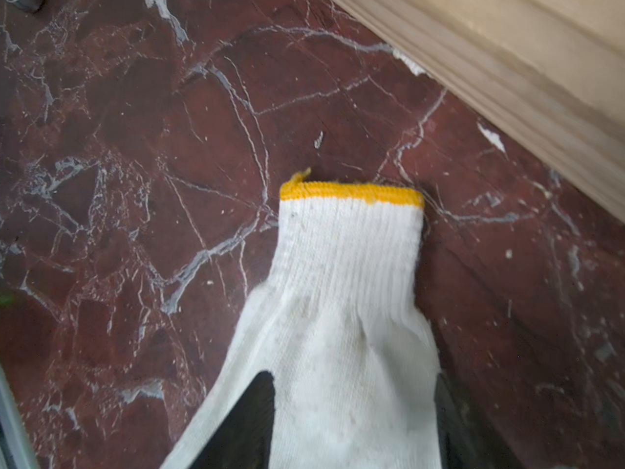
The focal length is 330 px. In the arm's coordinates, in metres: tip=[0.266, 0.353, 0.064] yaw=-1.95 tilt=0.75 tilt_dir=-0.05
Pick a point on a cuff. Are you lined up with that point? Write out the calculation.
Cuff: at (351, 193)
Where the gripper would land if it went straight down: (383, 359)
Gap right in the picture ≈ -0.014 m
Gap up in the picture ≈ 0.064 m
Picture right, in the arm's axes = (cos(yaw), sin(yaw)) = (cos(-1.95), sin(-1.95)) = (-0.370, -0.929)
Picture up, in the arm's axes = (-sin(yaw), cos(yaw)) = (0.929, -0.370)
Move = gap right × picture right + gap up × picture up = -0.014 × (-0.370, -0.929) + 0.064 × (0.929, -0.370) = (0.065, -0.011) m
Target = tip + move = (0.266, 0.353) + (0.065, -0.011) = (0.331, 0.342) m
Length of the move = √(0.065² + (-0.011)²) = 0.066 m
Lined up (within 0.02 m)? 0.066 ≥ 0.02, so no
